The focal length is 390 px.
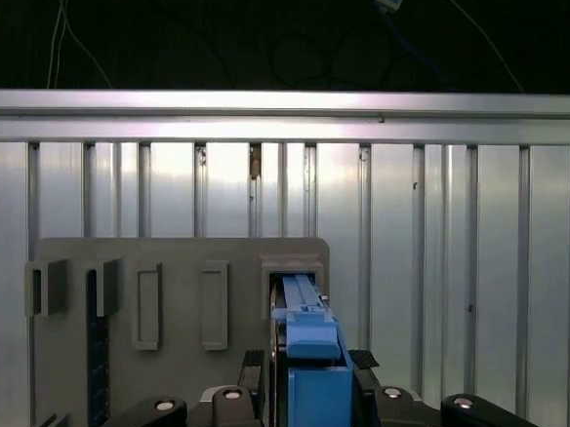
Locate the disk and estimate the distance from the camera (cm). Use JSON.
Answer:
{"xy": [312, 343], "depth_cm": 12.2}

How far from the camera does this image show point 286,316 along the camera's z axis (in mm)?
141

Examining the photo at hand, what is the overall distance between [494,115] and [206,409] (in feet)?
0.93

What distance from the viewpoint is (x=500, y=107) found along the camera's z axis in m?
0.28

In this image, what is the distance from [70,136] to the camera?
277 millimetres

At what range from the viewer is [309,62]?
1.12 m

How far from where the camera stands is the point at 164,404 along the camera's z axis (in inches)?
4.17

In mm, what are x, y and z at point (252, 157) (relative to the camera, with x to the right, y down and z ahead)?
(-24, -41, 286)

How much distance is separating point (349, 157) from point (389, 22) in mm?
1019

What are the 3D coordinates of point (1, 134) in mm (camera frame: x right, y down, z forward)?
(-204, -57, 275)

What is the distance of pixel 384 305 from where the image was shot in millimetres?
286

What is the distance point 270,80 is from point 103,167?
0.92 m

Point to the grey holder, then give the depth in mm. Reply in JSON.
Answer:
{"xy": [178, 273], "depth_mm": 270}

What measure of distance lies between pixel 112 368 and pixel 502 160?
32.1 cm

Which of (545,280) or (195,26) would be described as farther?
(195,26)

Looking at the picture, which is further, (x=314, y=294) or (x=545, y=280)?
(x=545, y=280)

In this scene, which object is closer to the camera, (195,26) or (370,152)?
(370,152)

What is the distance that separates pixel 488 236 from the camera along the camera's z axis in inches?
11.38

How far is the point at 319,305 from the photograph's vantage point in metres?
0.16

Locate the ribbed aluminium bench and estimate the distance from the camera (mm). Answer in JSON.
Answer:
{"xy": [460, 273], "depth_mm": 288}
